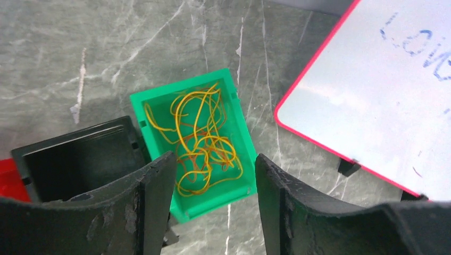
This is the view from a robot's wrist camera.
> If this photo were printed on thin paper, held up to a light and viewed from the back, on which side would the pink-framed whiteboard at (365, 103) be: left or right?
Left
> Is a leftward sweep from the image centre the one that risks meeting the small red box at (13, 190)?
Yes
